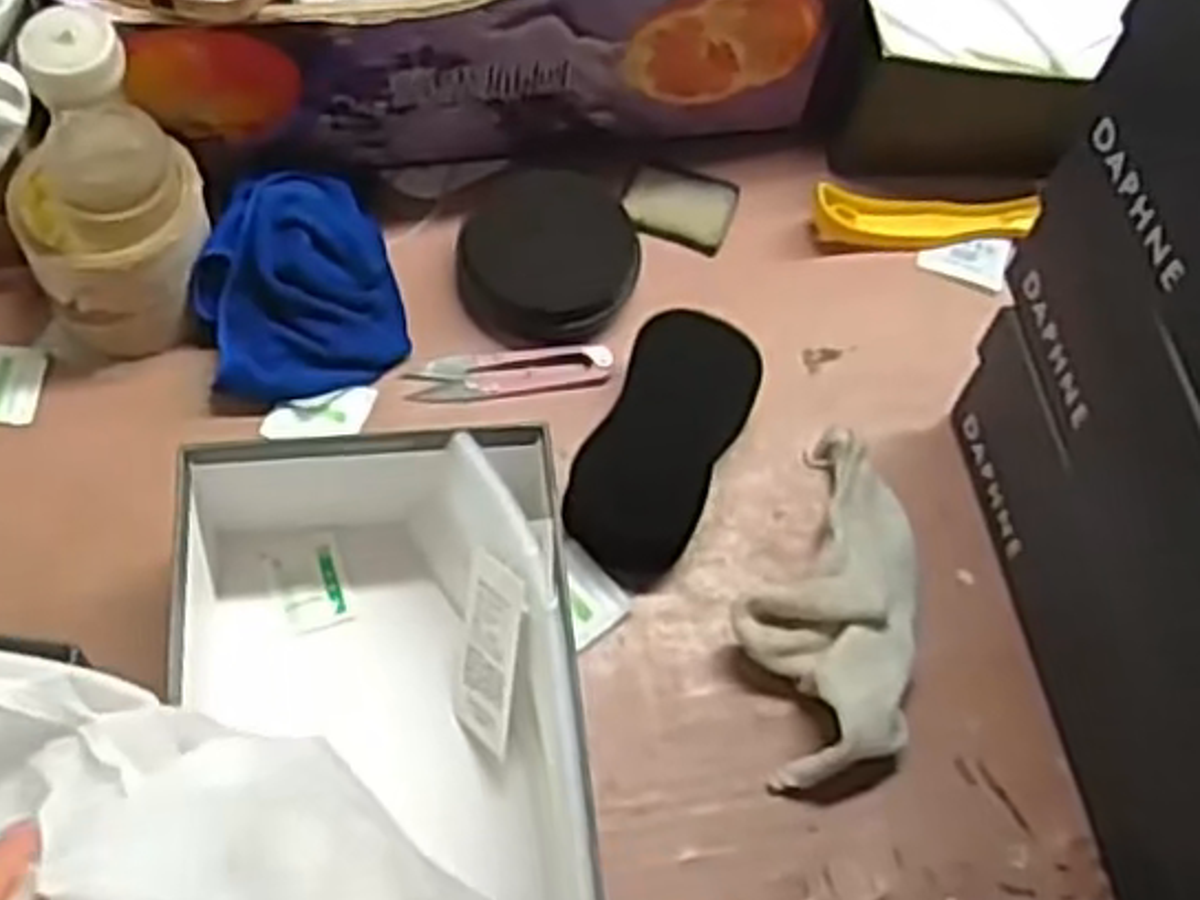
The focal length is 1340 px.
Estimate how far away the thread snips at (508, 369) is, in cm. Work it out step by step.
Edge pixels: (404, 385), (615, 364)
True size ≈ 10.8 cm
Apparent size = sqrt((615 - 404)^2 + (385 - 364)^2) = 212 px
Distance = focal length * true size / apparent size = 1340 * 10.8 / 212 = 68.3 cm
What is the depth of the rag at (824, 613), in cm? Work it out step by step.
Edge pixels: (824, 436), (824, 785)
True size ≈ 15.7 cm
Apparent size = 785 - 436 = 349 px
Distance = focal length * true size / apparent size = 1340 * 15.7 / 349 = 60.3 cm
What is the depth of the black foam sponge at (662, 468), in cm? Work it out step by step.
Edge pixels: (723, 320), (600, 569)
True size ≈ 13.5 cm
Apparent size = sqrt((723 - 600)^2 + (569 - 320)^2) = 278 px
Distance = focal length * true size / apparent size = 1340 * 13.5 / 278 = 65.1 cm
